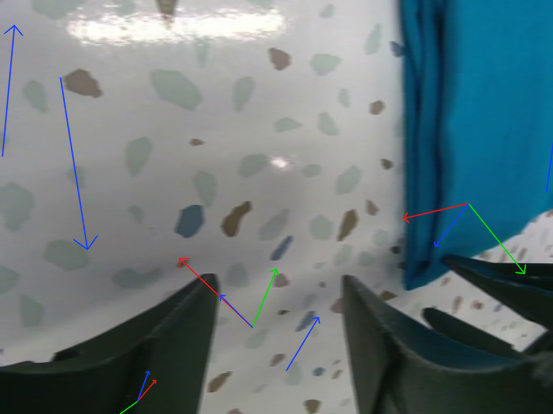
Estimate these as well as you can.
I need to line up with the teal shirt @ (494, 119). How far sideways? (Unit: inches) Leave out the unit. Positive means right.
5.1
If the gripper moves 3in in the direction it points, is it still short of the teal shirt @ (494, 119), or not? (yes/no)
Yes.
